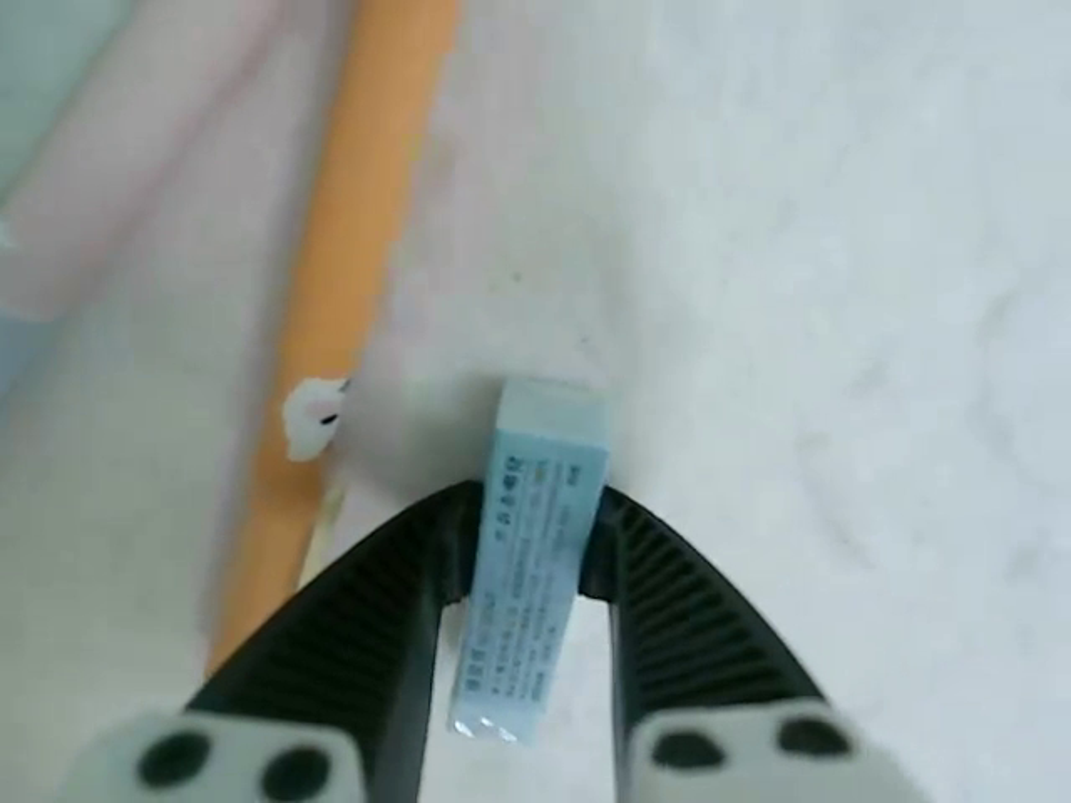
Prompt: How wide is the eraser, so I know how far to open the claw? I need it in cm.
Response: 1.8 centimeters

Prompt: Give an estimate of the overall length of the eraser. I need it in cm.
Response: I'd say 6.9 centimeters.

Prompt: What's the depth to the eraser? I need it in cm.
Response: I'd say 12.5 centimeters.

